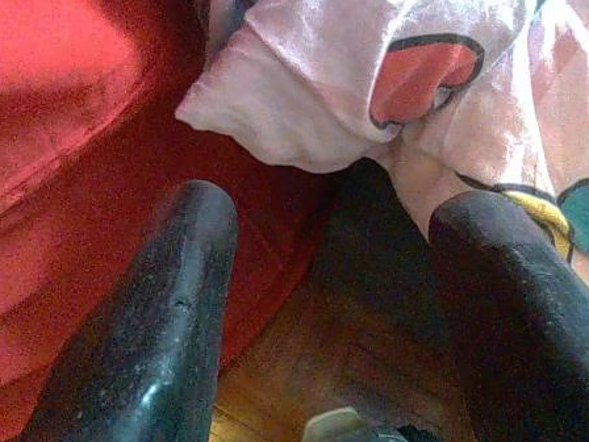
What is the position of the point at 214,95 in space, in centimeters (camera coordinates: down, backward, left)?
(-5.2, -21.8, 3.4)

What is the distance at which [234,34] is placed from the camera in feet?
0.704

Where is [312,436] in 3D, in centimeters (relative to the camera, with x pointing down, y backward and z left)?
(12.3, -31.2, -1.0)

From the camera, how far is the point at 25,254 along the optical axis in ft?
0.790

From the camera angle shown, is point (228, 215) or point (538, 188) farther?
point (538, 188)

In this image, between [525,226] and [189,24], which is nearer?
[525,226]

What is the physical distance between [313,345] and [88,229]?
1.329 ft

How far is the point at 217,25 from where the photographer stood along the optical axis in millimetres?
229

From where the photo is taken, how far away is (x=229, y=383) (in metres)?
0.610

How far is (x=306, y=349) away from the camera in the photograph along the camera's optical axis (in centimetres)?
62.6

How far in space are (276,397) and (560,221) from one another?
432 mm

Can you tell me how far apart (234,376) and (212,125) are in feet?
1.447

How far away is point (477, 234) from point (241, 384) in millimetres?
561

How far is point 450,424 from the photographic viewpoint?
0.604m

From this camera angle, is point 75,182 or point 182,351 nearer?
point 182,351

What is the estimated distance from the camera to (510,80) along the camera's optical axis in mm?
243

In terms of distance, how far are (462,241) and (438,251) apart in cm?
1.4

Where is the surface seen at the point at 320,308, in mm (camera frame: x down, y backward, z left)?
(103, -639, -29)

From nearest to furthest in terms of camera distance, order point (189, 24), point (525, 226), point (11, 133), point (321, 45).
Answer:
point (525, 226) < point (11, 133) < point (321, 45) < point (189, 24)

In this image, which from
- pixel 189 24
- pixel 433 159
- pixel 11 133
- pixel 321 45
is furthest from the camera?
pixel 433 159

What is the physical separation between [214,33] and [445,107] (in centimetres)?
11.9

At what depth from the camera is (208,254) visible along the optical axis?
0.078 meters

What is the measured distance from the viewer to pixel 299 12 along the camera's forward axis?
0.201 meters
